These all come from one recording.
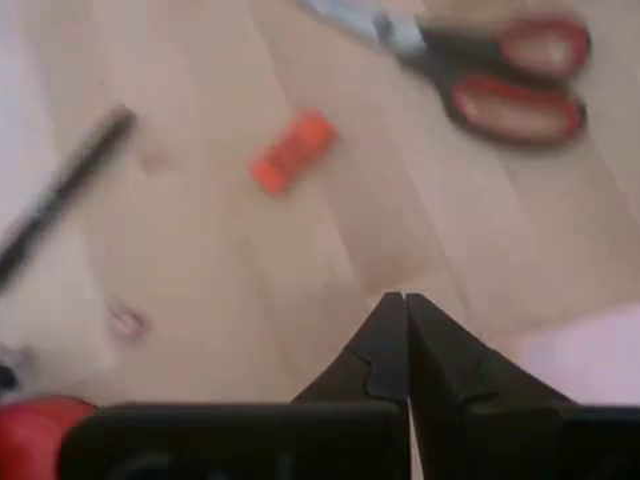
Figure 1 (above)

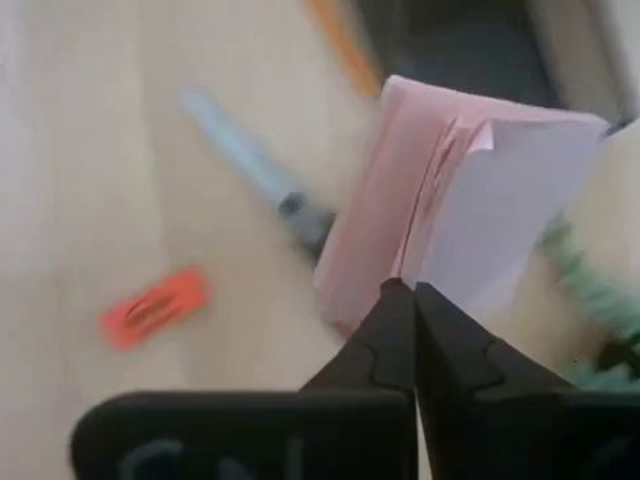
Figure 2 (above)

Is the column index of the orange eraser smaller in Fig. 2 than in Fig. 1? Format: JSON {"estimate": "yes"}
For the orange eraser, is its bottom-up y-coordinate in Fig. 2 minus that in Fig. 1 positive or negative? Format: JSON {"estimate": "negative"}
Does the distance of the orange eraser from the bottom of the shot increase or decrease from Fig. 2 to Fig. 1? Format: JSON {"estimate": "increase"}
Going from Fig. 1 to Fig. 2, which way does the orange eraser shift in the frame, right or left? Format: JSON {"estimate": "left"}
